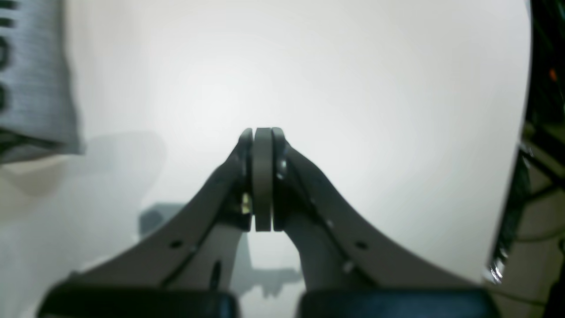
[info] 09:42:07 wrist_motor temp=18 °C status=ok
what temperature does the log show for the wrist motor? the log shows 18 °C for the wrist motor.
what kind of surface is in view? a plain white tabletop
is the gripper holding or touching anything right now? no, it doesn't look like it's holding anything.
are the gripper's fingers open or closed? the fingers look closed together.
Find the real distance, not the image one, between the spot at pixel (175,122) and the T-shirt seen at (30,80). ~0.082 m
